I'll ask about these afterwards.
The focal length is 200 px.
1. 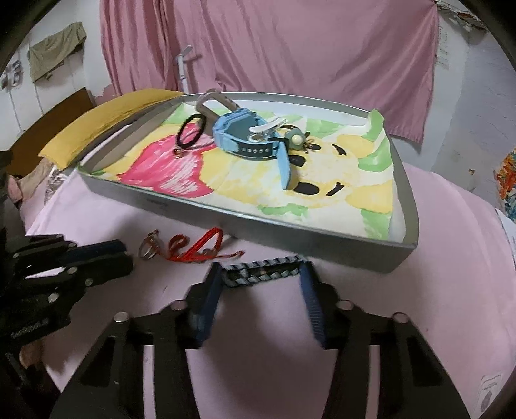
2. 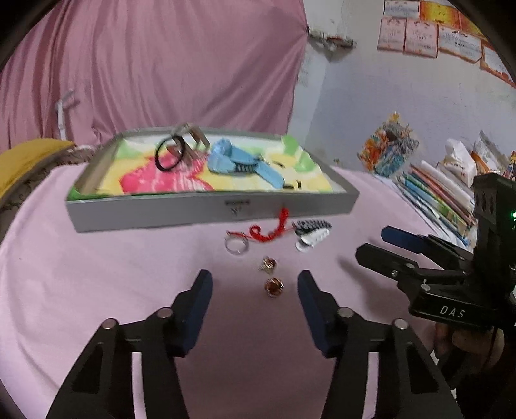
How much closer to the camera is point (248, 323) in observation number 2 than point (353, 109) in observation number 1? 12.6cm
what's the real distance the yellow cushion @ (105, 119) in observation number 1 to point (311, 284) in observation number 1 75.8cm
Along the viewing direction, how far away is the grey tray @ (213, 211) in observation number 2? 17.7cm
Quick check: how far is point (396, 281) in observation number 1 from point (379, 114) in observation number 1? 21.3cm
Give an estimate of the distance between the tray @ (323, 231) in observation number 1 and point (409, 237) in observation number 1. 6.6cm
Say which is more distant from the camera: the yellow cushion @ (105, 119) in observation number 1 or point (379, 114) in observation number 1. The yellow cushion @ (105, 119) in observation number 1
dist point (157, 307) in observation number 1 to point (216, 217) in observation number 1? 7.5cm
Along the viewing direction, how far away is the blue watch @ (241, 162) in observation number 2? 25.5cm
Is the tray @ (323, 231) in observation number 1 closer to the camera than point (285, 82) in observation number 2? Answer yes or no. Yes
